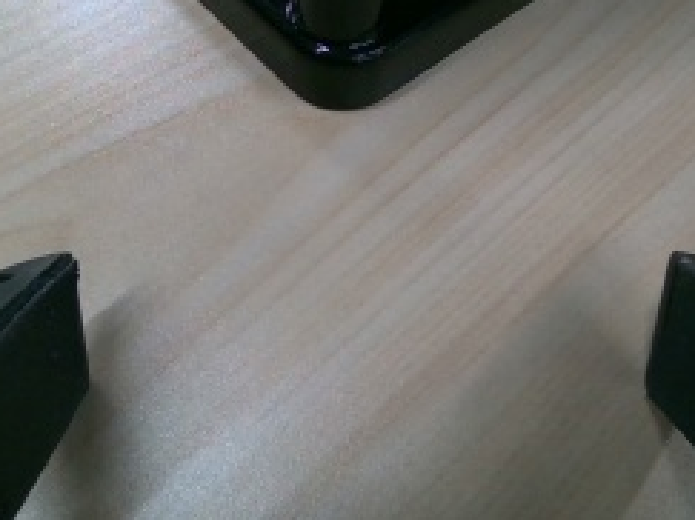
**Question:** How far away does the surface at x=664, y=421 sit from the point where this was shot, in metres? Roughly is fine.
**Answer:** 0.10 metres

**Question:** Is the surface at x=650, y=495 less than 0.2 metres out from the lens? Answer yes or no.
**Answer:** yes

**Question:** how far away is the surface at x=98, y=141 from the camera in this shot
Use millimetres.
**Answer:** 116 millimetres

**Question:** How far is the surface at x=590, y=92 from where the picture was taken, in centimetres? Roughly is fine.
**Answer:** 13 centimetres

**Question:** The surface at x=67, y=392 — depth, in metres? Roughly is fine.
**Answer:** 0.08 metres

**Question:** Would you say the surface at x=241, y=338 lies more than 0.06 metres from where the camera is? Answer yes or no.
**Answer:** yes

